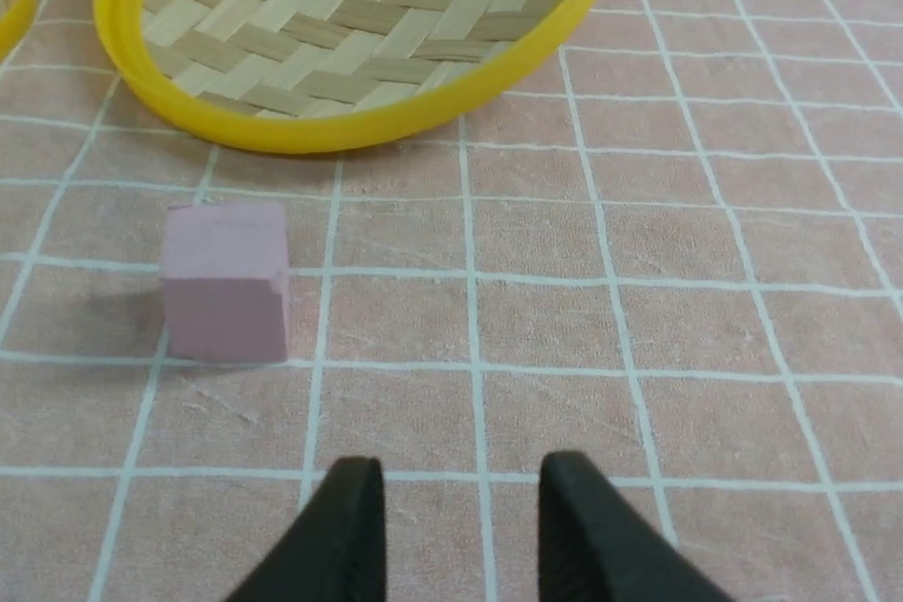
### From this photo, how wide is the pink cube in centimeters?
3.5 centimeters

